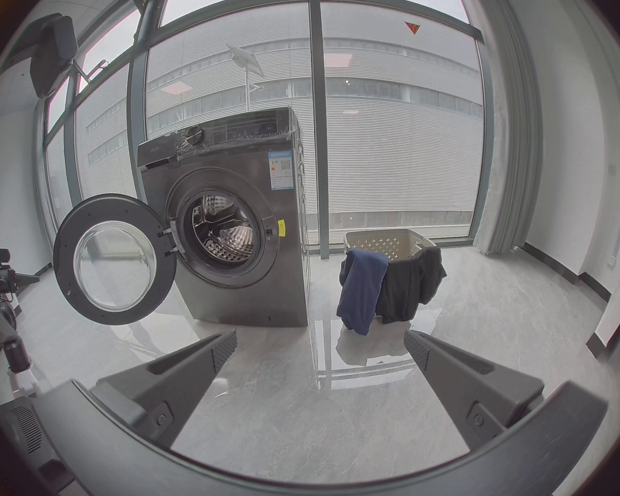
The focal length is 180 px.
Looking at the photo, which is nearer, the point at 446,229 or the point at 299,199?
the point at 299,199

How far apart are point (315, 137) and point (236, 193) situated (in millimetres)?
728

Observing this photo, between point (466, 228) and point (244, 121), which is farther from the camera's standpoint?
point (466, 228)

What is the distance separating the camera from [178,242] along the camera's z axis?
608 mm

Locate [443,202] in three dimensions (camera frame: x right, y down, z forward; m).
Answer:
(1.141, -0.381, 1.290)

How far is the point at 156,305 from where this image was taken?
0.55 metres

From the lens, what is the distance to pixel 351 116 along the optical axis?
3.397 ft

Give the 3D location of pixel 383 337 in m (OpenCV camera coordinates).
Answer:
(0.310, 0.384, 0.692)

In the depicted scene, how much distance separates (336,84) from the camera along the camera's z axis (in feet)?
3.06

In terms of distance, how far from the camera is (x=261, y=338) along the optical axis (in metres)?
0.73

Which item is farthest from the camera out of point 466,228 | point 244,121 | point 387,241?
point 466,228

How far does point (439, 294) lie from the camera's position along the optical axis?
87.1cm

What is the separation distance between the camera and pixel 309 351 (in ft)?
2.19

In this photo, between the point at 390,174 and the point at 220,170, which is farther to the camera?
the point at 390,174

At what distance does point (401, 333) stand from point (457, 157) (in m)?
1.45

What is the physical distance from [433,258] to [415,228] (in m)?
0.91

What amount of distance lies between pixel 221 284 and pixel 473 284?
141.4 centimetres

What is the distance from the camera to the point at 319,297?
0.97 m

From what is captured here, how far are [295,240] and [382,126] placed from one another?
1105 millimetres

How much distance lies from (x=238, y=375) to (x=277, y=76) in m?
1.64

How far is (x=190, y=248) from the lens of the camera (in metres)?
0.62

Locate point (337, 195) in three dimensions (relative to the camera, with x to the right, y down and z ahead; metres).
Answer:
(0.201, -0.386, 1.287)

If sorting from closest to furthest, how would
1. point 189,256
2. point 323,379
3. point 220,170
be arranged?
point 220,170
point 323,379
point 189,256
